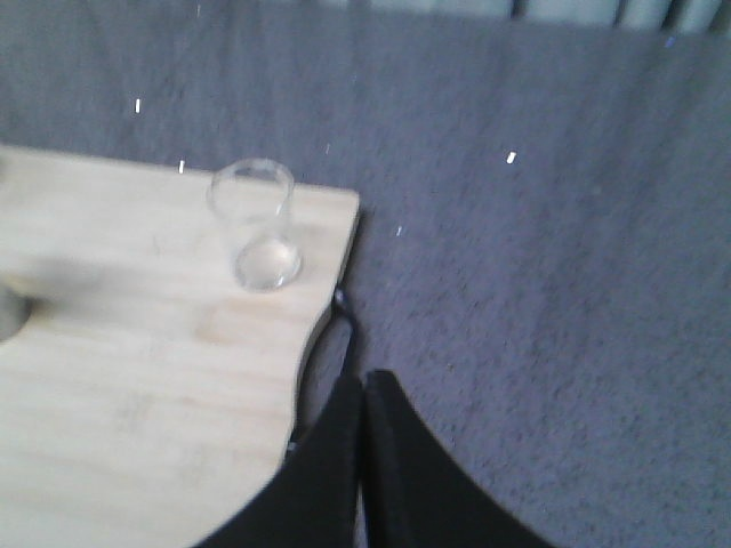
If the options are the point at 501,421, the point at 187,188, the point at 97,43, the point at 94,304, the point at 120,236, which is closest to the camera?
the point at 501,421

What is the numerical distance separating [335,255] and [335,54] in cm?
30.2

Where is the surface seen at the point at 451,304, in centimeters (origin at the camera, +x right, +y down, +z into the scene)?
(5.3, 2.7, 36.0)

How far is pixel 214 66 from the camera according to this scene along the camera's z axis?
558mm

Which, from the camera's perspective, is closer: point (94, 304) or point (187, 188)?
point (94, 304)

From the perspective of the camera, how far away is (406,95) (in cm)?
53.3

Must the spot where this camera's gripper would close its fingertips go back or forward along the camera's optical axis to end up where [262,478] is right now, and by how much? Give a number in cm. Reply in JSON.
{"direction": "forward", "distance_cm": 14.7}

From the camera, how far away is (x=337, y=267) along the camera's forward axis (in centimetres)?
35.7

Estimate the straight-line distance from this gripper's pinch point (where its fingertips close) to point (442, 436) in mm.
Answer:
194

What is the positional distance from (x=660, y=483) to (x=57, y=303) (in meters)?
0.35

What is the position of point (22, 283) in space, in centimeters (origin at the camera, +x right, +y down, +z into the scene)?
(-21.5, 1.3, 34.9)

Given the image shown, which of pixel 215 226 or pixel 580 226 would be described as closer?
pixel 215 226

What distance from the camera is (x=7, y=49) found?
57.1 cm

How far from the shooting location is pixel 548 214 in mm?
422

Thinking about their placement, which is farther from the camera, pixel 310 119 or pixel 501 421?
pixel 310 119

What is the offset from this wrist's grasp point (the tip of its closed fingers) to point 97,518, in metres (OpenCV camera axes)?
(-0.123, 0.083, 0.135)

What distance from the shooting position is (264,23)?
0.62 m

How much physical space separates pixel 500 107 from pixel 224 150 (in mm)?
253

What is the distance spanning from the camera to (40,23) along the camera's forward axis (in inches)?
23.95

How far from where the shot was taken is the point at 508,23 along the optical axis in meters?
0.63

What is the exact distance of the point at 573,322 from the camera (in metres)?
0.35

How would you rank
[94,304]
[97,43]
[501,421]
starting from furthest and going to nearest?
[97,43] > [94,304] > [501,421]

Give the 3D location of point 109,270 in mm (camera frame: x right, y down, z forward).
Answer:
(-166, 5, 357)

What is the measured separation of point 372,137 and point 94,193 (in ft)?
0.74

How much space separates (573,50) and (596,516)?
1.574 feet

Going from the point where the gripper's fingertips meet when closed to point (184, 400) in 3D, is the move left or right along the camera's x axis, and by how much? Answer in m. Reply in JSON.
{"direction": "left", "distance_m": 0.098}

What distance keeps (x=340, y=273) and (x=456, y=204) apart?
0.389 ft
